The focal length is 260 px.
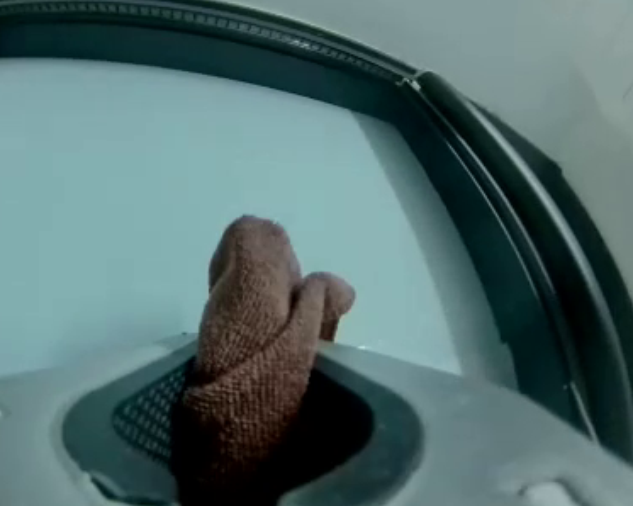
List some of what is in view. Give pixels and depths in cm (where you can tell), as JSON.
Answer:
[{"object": "glass", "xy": [72, 192]}, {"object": "bunched cloth", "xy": [252, 320], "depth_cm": 8.0}]

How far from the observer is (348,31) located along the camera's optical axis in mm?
355

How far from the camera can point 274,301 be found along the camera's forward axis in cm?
8.6

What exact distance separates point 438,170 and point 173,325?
38.7 centimetres

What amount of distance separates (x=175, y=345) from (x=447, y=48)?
0.635 metres

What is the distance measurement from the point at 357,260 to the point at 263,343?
0.168 meters

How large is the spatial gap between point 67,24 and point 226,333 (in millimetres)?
442

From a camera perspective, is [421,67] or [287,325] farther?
[421,67]

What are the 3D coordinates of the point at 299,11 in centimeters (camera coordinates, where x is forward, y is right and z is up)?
(30.7, -0.2, 38.4)

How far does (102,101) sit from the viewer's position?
7.28 inches

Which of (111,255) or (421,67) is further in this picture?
(421,67)

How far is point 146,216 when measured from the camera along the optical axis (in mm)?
161

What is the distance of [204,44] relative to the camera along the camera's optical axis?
0.832 ft

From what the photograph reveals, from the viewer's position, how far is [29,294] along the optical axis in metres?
0.098

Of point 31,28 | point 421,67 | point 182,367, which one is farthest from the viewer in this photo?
point 421,67

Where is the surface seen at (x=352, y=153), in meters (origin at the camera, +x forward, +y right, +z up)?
(0.329, 0.051, 0.128)

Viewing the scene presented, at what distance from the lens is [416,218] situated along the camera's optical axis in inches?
12.45

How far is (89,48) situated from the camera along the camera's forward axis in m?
0.189
